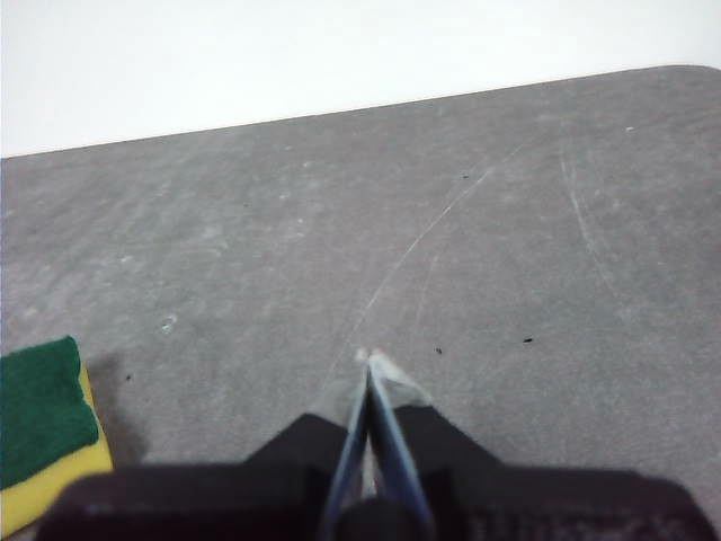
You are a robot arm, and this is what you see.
What's the z-distance of the cloth near column 44, row 433 from the camera? Reply in plain English.
=> It's roughly 9.8 inches from the lens.
Pick the farther one: point column 38, row 325 or point column 108, row 438. Reply in plain English.
=> Point column 38, row 325 is more distant.
Depth-wise, which is further back, point column 472, row 377 or point column 58, row 168? Reply in plain English.
=> Point column 58, row 168 is the more distant one.
i need the depth for point column 136, row 370
Reply in plain English.
=> I'd estimate 13.0 inches.
Q: distance between the cloth near column 44, row 433 and point column 136, row 370? Reply in plain English.
=> Somewhere around 3.2 inches.
Can you tell if point column 570, row 187 is closer to the camera than point column 110, row 484?
=> no
